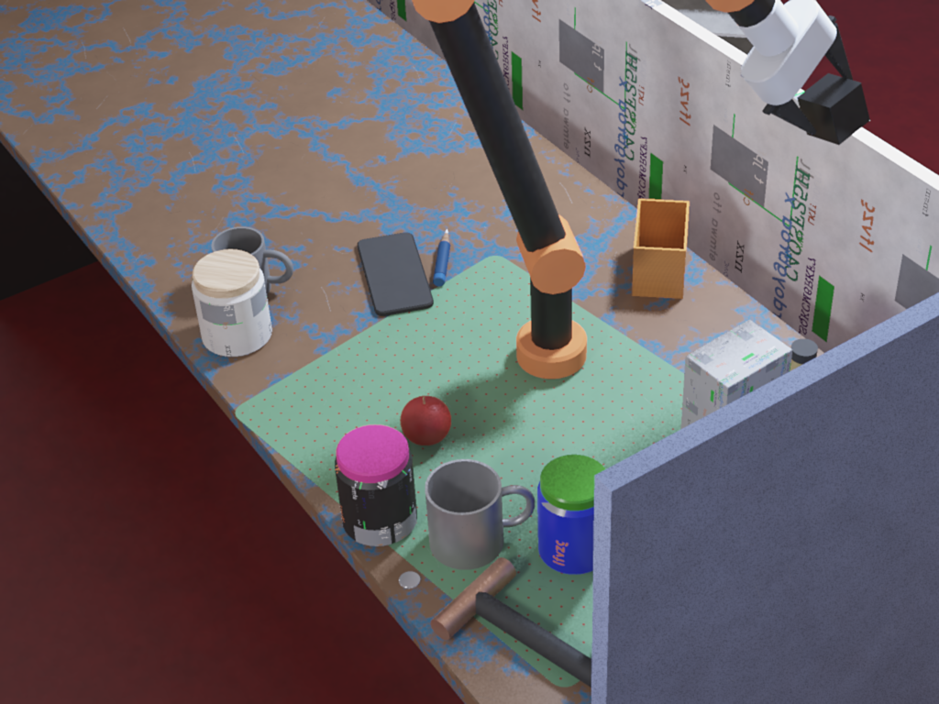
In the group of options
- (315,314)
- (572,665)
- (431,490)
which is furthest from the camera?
(315,314)

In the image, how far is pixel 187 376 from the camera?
118.35 inches

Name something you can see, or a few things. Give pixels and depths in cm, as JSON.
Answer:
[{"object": "jar", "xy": [568, 513], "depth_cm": 171.0}, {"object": "coin", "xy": [409, 579], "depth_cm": 177.8}]

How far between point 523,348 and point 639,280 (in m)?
0.204

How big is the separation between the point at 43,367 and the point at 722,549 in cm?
200.0

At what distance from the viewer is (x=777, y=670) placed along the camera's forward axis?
149.1 cm

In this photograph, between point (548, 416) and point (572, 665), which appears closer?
point (572, 665)

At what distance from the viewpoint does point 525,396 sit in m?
1.991

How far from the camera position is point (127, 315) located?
10.312 feet

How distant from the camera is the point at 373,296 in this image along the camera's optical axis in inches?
83.96

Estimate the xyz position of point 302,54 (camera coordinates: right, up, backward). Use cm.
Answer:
(-26.7, 47.5, -260.7)

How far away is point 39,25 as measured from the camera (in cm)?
271.0

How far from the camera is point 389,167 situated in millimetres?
2364

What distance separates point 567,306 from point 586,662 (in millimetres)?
481

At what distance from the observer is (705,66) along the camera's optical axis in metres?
2.172

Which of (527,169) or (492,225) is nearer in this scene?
(527,169)

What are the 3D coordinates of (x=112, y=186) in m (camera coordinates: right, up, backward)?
(-0.515, 0.239, -2.357)

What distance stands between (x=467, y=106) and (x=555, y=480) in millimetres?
413
